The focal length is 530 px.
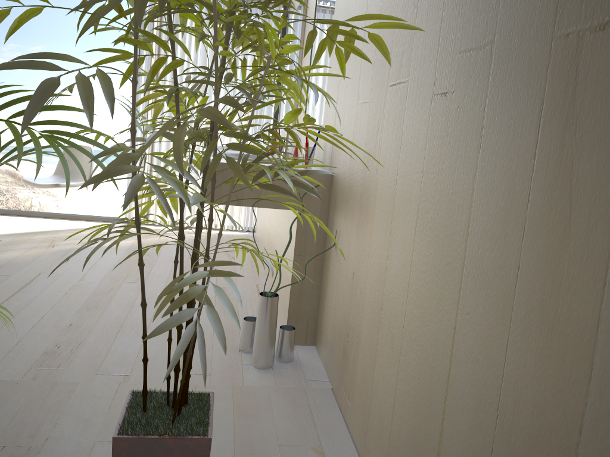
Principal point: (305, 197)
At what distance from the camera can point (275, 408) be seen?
1768mm

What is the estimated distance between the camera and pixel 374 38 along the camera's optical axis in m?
1.13

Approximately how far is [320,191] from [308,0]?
1767 mm

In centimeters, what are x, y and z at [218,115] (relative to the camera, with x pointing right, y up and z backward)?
(-12, 12, -75)

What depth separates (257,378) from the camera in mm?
1975

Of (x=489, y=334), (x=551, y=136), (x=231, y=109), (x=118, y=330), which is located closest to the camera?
(x=551, y=136)

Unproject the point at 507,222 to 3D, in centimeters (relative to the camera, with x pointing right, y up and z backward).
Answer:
(33, -4, -86)

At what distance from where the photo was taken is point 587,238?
2.22 ft

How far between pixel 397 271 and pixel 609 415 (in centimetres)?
76

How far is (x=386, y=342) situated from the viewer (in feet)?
4.61

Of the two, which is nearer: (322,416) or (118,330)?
(322,416)

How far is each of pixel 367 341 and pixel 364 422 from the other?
0.23 meters

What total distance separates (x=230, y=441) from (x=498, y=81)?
125cm

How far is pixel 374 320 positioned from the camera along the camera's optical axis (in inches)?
59.9

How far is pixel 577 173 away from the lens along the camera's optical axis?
27.7 inches

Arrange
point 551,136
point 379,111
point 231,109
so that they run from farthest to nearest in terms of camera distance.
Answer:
point 231,109 > point 379,111 > point 551,136

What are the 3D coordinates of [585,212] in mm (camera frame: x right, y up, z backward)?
(363, -20, -682)

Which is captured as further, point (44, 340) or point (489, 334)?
point (44, 340)

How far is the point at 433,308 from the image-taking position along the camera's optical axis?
3.69 ft

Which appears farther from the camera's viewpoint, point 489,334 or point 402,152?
point 402,152

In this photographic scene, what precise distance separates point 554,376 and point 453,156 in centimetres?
50

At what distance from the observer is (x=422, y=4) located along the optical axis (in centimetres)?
135

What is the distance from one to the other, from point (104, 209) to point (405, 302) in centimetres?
1441
